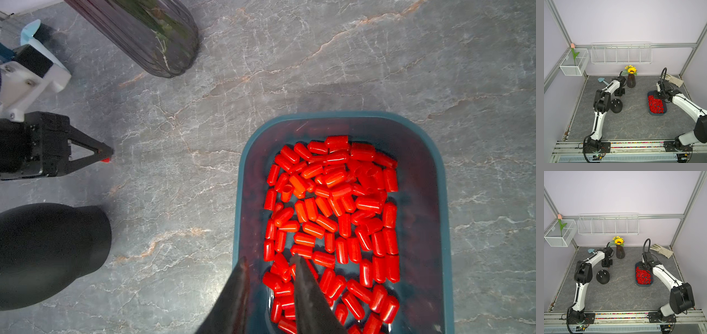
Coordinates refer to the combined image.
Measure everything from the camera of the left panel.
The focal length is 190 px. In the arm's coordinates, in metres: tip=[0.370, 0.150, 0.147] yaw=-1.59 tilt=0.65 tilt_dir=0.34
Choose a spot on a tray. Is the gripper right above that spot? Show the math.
Tray: pixel (442, 202)
Going straight down, the gripper lands at: (298, 226)
Gap right in the picture ≈ 0.110 m
Gap up in the picture ≈ 0.030 m
Picture right, in the arm's axes = (cos(yaw), sin(yaw)) = (cos(-1.59), sin(-1.59)) = (-0.019, -1.000)
Picture up, in the arm's axes = (-sin(yaw), cos(yaw)) = (1.000, -0.019)
Move = gap right * picture right + gap up * picture up = 0.110 * (-0.019, -1.000) + 0.030 * (1.000, -0.019) = (0.028, -0.111) m
Goal = tip + move = (0.370, 0.150) + (0.028, -0.111) = (0.398, 0.039) m
Distance to move = sqrt(0.028^2 + (-0.111)^2) = 0.114 m
Lined up (within 0.02 m)? 0.114 >= 0.02, so no
